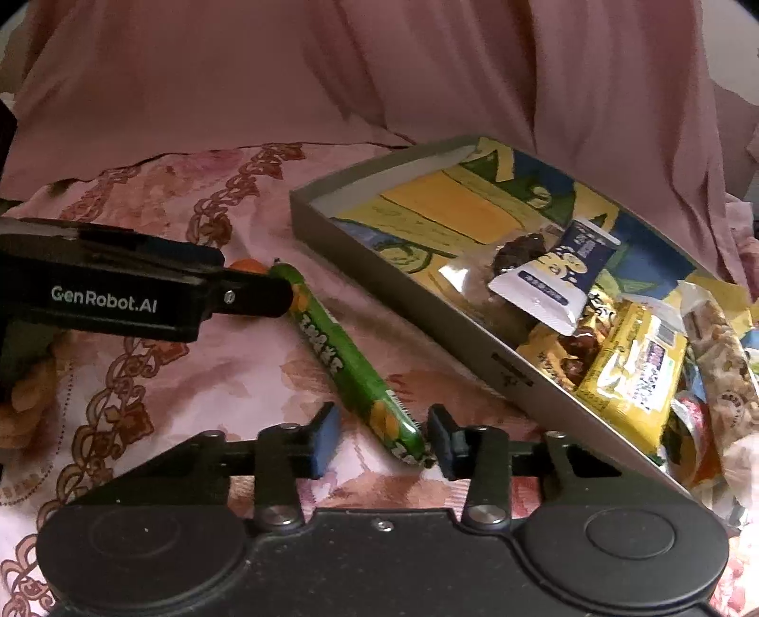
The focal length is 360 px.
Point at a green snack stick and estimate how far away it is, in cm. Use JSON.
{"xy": [365, 393], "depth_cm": 16.1}
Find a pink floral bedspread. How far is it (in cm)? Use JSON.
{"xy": [130, 397], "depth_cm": 15.5}
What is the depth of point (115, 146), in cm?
30.4
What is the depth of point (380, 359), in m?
0.19
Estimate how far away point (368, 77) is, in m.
0.37
